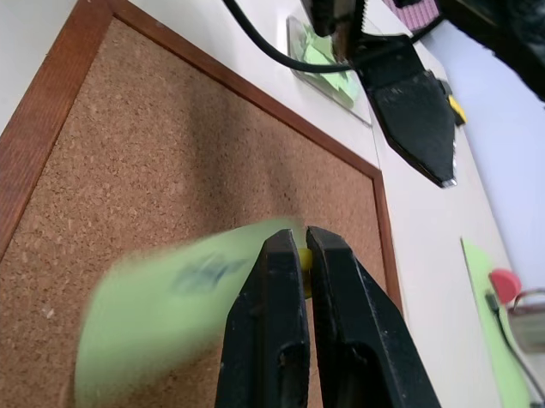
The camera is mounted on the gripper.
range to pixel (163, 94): 7.9 in
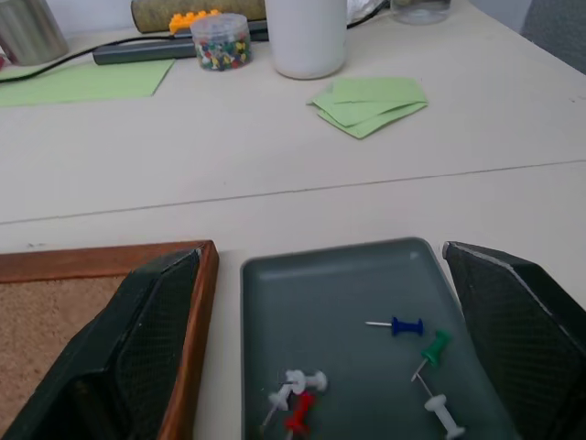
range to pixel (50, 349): 6.1 in
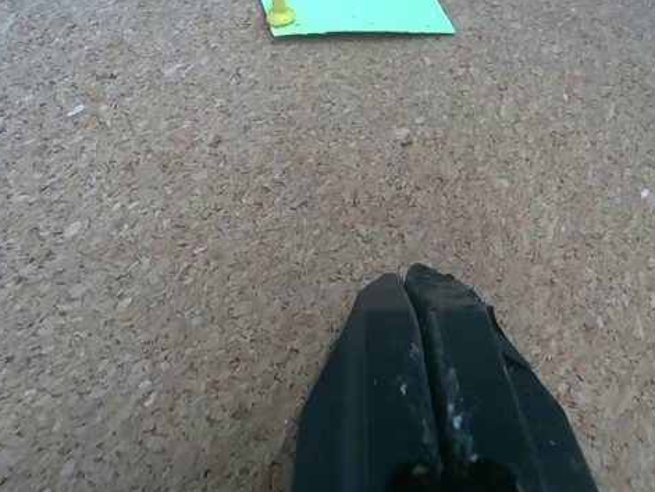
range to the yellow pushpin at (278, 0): 5.7 in
